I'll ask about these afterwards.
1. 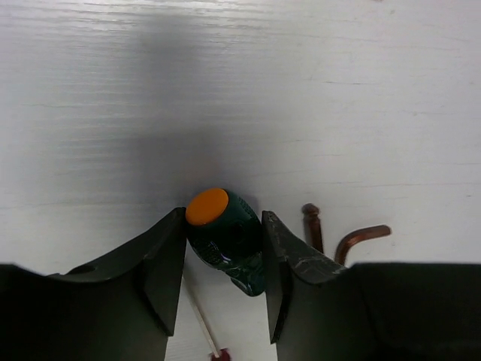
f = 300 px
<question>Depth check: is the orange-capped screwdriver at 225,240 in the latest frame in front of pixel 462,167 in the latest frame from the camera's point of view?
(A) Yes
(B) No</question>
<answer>A</answer>
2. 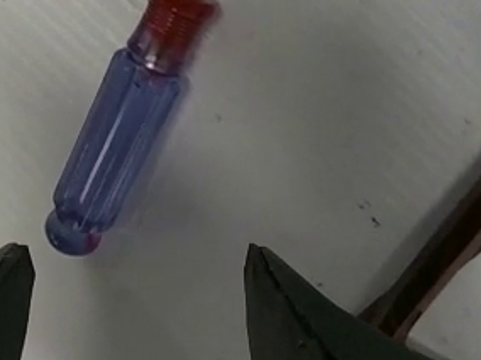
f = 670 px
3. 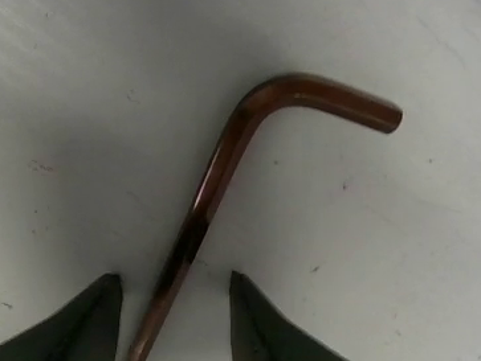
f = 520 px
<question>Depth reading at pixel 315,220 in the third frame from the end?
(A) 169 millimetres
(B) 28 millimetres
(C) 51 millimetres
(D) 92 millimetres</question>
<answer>A</answer>
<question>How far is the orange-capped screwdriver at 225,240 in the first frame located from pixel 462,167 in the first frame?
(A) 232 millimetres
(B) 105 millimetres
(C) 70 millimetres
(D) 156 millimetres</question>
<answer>D</answer>
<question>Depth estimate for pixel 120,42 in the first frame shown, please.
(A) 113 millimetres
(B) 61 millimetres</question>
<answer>A</answer>
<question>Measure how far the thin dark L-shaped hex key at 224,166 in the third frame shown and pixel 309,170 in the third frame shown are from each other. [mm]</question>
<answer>21 millimetres</answer>
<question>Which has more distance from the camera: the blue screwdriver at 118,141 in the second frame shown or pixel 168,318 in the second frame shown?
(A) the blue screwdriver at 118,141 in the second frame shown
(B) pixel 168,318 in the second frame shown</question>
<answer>B</answer>
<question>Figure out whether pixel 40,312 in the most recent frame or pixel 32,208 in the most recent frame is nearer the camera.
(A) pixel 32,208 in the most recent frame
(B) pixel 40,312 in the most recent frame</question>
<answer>A</answer>
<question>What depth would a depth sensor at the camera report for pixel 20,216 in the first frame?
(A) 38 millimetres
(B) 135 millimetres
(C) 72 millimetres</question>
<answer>B</answer>
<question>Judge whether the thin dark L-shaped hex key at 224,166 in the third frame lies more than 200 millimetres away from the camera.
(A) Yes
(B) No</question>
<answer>B</answer>
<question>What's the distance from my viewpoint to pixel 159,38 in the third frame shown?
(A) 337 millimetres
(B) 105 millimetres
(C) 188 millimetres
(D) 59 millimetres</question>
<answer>B</answer>
